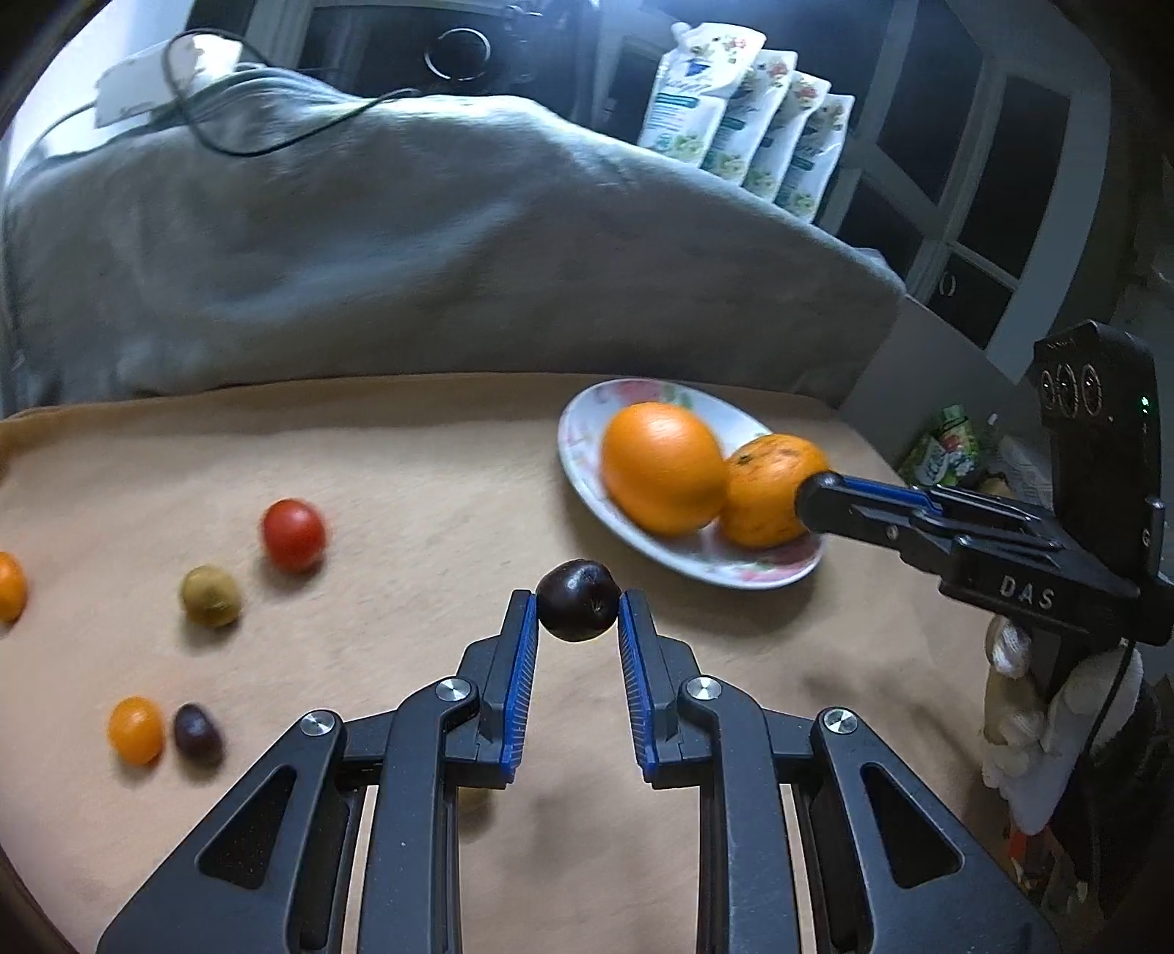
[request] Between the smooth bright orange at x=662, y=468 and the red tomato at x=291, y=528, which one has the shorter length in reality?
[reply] the red tomato
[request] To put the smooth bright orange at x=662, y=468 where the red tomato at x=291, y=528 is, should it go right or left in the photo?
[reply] left
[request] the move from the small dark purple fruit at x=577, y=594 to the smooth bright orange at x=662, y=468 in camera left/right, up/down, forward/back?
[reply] right by 4.1 cm, up by 3.7 cm, forward by 9.8 cm
